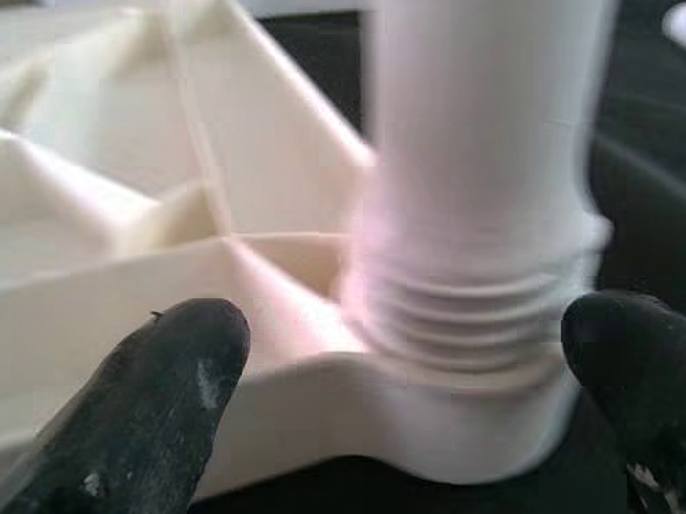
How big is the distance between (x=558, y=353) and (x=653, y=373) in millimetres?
31

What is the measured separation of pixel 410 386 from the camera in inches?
4.18

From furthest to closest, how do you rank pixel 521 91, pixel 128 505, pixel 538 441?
pixel 538 441 → pixel 521 91 → pixel 128 505

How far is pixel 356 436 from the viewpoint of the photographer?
0.122m

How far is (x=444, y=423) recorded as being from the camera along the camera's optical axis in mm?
110

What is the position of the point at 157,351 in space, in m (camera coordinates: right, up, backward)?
(-0.025, -0.013, -0.075)

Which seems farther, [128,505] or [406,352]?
[406,352]

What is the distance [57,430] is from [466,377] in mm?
69

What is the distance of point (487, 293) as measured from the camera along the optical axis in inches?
3.74

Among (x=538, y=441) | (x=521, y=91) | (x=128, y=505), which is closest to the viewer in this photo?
(x=128, y=505)

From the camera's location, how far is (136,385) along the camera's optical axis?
0.068 m

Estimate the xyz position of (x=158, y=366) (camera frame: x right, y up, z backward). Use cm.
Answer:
(-2.4, -1.4, -7.2)

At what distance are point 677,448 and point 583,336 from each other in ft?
0.090

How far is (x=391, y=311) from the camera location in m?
0.104

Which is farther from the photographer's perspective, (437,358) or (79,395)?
(437,358)

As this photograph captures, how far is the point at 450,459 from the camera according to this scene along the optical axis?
116 mm

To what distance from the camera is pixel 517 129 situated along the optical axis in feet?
0.280

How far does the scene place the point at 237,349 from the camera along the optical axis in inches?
3.63

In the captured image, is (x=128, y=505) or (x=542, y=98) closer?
(x=128, y=505)

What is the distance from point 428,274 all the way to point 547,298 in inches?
0.85

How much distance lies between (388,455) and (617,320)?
62 mm

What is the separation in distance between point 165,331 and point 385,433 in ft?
0.191

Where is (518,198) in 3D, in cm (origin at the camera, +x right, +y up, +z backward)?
(2.9, 1.0, -9.1)
